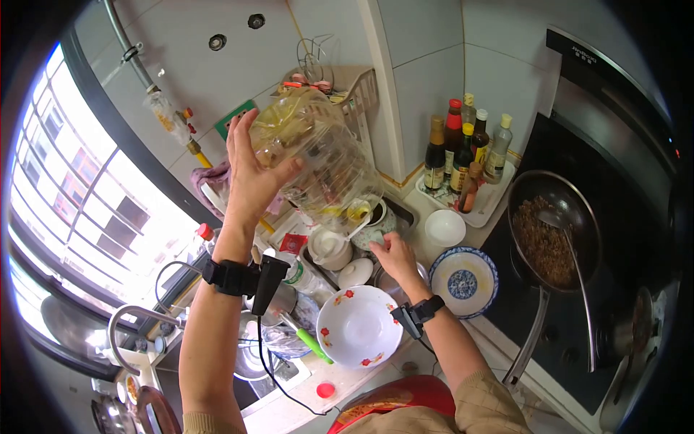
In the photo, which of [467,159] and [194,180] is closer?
[194,180]

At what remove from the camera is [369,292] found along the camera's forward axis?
0.502 m

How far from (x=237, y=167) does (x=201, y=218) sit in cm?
40.8

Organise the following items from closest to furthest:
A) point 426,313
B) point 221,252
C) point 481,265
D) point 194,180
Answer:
point 221,252
point 426,313
point 194,180
point 481,265

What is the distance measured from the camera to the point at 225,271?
201 mm

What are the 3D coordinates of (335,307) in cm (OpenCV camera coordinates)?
(-2.6, 20.0, 51.2)

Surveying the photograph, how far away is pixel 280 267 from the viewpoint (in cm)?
25.6

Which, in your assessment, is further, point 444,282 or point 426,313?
point 444,282

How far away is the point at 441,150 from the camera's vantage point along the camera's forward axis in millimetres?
539

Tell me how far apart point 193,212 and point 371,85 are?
56.5cm

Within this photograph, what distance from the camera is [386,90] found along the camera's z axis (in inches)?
15.78

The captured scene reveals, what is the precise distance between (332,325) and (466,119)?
742mm

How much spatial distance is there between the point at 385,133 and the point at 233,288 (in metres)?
0.482

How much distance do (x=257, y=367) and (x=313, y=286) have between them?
384 mm

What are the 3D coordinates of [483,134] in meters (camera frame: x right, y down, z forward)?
(0.397, -0.262, 0.517)

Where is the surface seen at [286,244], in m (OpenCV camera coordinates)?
(-0.189, 0.064, 0.683)

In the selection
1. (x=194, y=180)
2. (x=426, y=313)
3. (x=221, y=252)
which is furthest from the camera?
(x=194, y=180)

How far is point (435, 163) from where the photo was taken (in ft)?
1.891

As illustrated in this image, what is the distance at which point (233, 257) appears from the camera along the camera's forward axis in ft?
0.694

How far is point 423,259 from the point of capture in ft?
1.847

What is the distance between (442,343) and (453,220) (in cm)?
33.8

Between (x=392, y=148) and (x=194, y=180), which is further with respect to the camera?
(x=392, y=148)

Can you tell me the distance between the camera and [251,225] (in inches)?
8.80
